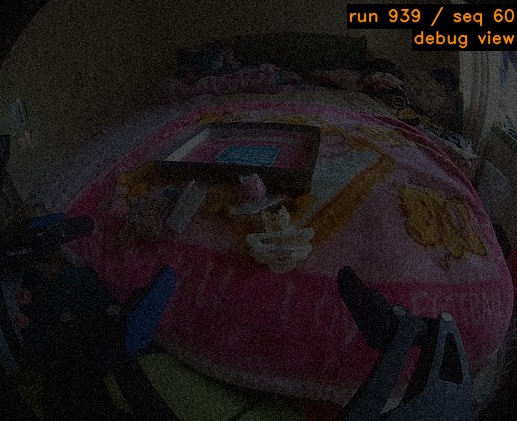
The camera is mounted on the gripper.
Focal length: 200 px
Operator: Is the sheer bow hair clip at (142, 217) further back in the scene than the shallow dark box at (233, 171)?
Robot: No
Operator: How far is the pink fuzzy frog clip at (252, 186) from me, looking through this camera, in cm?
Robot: 26.0 centimeters
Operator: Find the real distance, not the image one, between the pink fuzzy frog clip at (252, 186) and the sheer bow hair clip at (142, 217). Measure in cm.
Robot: 15.7 centimeters
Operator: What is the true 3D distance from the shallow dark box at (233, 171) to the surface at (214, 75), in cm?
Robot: 143.0 centimeters
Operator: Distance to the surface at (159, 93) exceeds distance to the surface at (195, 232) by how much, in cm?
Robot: 115.6 centimeters
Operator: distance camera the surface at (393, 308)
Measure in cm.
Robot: 6.2 centimeters
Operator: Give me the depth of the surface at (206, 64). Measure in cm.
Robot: 121.5 centimeters
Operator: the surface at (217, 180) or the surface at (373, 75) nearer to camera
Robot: The surface at (217, 180)
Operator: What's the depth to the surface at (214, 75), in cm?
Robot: 127.6 centimeters
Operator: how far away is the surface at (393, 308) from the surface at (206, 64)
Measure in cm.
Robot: 174.1 centimeters
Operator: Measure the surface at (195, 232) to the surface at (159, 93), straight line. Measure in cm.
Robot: 179.9 centimeters
